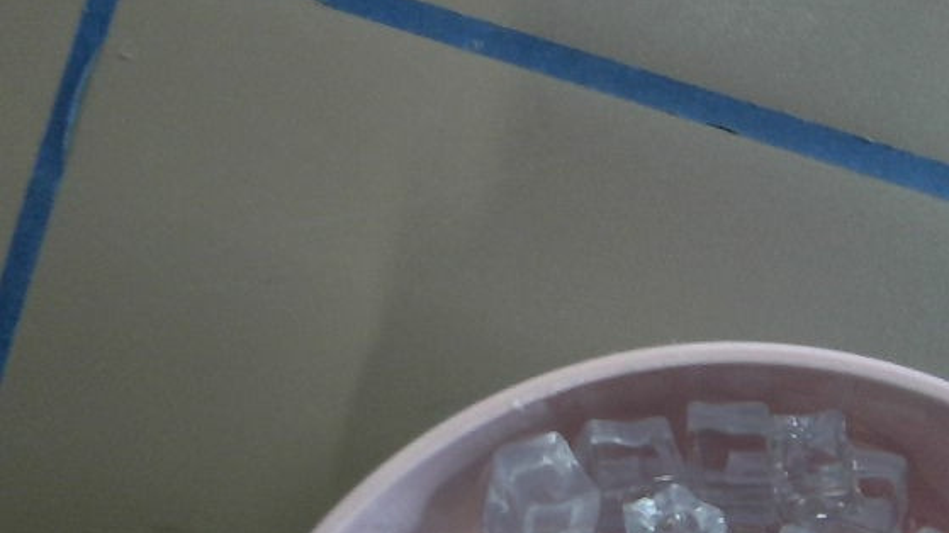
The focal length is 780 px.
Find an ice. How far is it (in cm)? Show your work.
Position in the image: (540, 510)
Edges: (486, 496), (598, 517)
Apparent span = sqrt((598 - 486)**2 + (517 - 496)**2) = 114 px
Physical span ~ 2.8 cm
Depth = focal length * physical span / apparent span = 780 * 2.8 / 114 = 19.2 cm
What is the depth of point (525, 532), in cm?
18.8
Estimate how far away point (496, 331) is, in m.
0.24
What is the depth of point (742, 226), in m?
0.23
